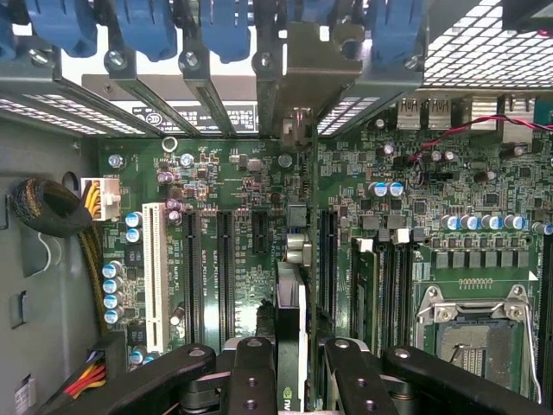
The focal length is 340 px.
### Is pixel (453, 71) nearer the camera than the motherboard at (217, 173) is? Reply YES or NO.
YES

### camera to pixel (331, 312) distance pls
208mm

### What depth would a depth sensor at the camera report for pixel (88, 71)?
96mm

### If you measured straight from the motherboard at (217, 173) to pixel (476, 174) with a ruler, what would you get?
159mm

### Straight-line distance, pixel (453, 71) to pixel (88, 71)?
140mm

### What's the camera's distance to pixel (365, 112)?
135mm

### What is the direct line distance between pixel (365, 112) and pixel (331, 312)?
125mm

